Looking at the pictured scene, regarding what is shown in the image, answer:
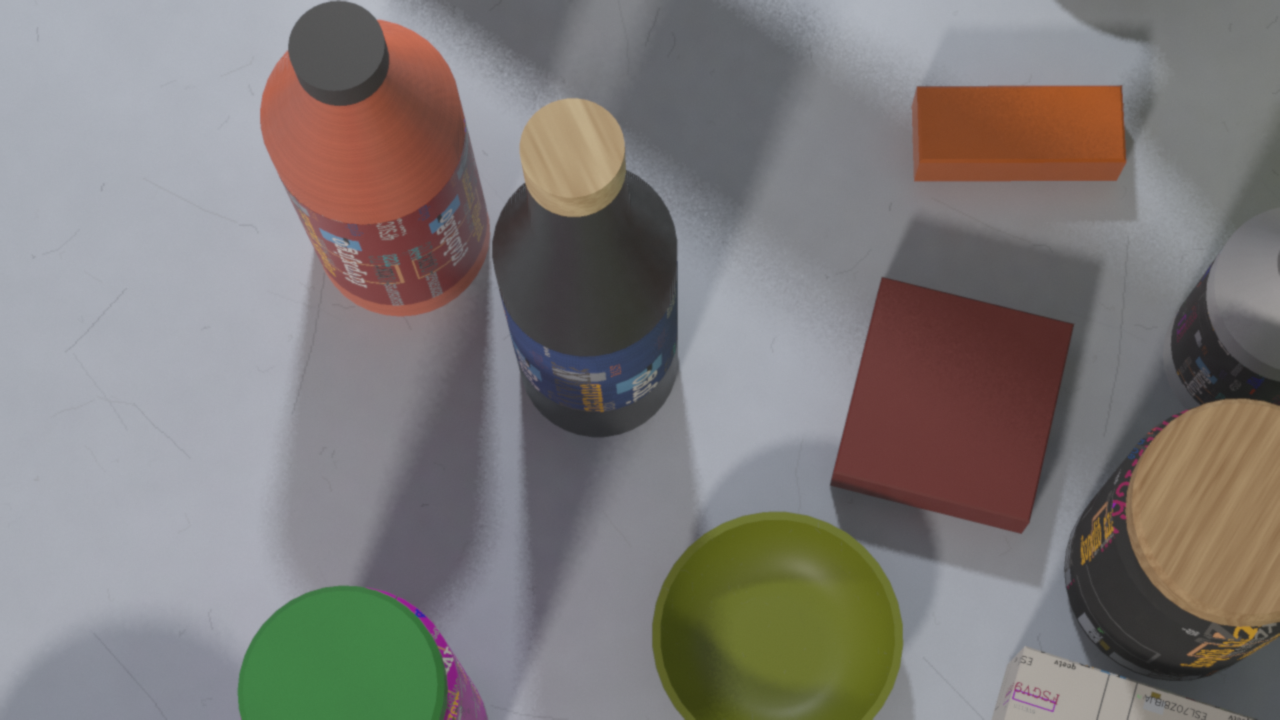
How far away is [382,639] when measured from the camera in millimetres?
721

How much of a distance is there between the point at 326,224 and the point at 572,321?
10.8cm

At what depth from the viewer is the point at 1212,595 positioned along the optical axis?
29.33 inches

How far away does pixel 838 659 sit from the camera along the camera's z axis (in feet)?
2.834

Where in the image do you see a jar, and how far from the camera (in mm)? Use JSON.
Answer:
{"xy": [1184, 545], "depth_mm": 749}

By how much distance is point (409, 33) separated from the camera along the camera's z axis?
0.791m

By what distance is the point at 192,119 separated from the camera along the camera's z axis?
92.8cm

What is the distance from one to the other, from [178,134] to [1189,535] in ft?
1.377

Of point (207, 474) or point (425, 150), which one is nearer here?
point (425, 150)

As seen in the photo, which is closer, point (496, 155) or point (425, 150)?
point (425, 150)

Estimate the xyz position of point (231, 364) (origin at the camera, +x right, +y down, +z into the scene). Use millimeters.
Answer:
(-155, 2, 901)

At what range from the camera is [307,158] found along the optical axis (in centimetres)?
77.1

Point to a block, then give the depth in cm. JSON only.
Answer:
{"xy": [1018, 133], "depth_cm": 89.6}

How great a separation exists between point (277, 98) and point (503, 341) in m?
0.163

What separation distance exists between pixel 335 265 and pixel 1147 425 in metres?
0.307

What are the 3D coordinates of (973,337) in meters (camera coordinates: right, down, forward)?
(0.123, -0.008, 0.875)

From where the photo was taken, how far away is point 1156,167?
0.916 metres

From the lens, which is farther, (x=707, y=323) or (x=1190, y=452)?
(x=707, y=323)

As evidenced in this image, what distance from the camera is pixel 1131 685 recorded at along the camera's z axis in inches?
32.10
